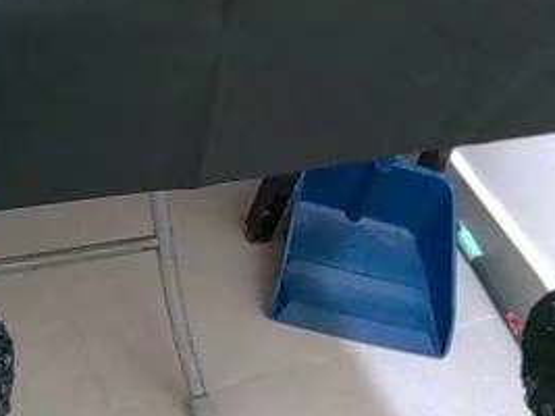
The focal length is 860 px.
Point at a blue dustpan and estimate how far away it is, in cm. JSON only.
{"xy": [360, 265], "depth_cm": 105.5}
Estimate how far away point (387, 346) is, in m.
1.04
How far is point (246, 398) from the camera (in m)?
1.00
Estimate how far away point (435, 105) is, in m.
0.40
